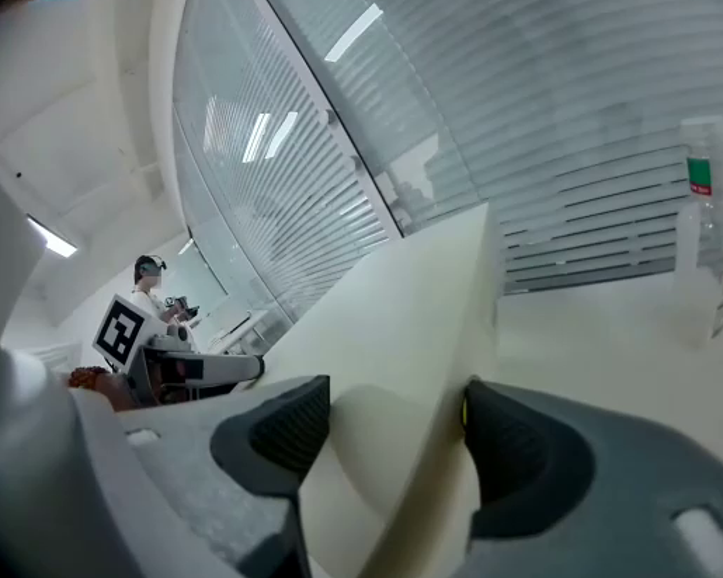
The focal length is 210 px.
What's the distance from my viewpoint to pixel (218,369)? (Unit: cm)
about 18.1 cm
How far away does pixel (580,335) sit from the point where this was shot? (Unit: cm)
about 17.6 cm
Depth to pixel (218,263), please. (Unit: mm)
about 2345 mm
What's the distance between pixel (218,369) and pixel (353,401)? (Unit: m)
about 0.157 m
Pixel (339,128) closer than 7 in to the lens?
nope
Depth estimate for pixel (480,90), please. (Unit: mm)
about 195 mm
